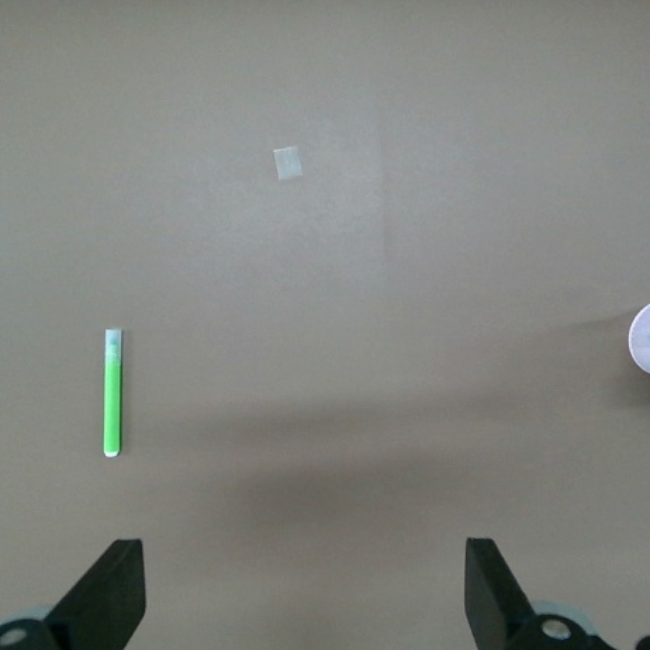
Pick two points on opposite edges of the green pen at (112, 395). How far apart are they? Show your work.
Physical size ≈ 13.4 cm
Opposite edges: (111, 456), (114, 328)
Size in the image = √((114 - 111)² + (456 - 328)²) = 128 px
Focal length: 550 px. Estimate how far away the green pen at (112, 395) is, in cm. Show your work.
Depth = focal length × physical size / size in the image = 550 × 13.4 / 128 = 57.6 cm
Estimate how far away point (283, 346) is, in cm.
56.5
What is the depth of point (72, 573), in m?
0.586
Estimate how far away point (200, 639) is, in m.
0.598
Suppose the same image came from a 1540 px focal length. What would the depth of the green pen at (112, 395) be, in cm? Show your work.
Depth = focal length × physical size / size in the image = 1540 × 13.4 / 128 = 161.2 cm
